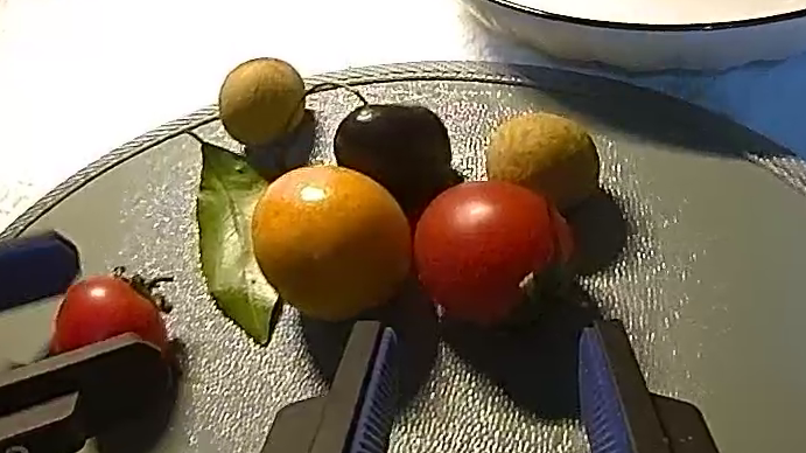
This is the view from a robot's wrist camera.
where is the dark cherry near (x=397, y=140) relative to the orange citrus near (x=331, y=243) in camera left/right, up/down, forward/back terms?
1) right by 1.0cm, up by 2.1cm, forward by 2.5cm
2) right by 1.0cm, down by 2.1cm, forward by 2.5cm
1)

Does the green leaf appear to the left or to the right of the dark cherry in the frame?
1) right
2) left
2)

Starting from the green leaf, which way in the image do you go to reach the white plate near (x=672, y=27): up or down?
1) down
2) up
2)

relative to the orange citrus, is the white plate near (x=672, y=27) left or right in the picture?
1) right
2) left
1)

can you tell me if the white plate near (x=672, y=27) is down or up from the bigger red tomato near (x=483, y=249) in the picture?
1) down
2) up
2)

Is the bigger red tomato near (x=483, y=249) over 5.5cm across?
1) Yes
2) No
2)

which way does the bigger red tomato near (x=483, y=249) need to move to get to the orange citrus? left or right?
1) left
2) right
1)

